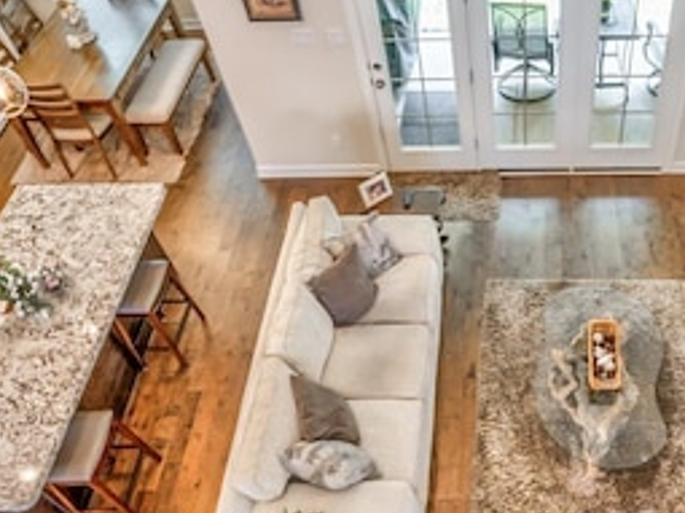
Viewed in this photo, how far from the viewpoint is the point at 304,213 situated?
4.58 m

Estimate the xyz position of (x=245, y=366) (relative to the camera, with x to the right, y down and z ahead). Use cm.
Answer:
(-58, 74, 487)

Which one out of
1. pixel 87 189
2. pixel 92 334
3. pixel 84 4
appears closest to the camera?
pixel 92 334

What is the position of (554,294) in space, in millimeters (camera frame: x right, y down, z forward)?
(1449, 247, 4719)

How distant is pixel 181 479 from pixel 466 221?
8.76 feet

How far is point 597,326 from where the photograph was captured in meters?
3.87

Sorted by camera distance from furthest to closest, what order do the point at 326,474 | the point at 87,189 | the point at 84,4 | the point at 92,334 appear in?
the point at 84,4 → the point at 87,189 → the point at 92,334 → the point at 326,474

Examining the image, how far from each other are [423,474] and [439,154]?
287 centimetres

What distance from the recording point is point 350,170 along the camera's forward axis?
6069 millimetres

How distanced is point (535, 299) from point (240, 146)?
301 centimetres

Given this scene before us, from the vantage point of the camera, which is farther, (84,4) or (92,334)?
(84,4)

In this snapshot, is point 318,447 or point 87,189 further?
point 87,189

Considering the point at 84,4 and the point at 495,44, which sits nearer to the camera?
the point at 495,44

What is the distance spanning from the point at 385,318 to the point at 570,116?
2259 millimetres

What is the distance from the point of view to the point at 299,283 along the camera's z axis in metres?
4.18

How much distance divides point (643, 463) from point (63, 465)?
9.90 feet

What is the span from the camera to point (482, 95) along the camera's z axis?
539 centimetres

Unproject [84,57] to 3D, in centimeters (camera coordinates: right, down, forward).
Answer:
(-187, -147, 660)

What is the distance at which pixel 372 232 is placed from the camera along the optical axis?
14.8ft

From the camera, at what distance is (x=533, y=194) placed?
5.57 meters

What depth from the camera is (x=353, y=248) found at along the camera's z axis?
432cm

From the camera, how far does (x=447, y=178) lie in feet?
19.1

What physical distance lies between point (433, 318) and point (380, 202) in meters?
1.44
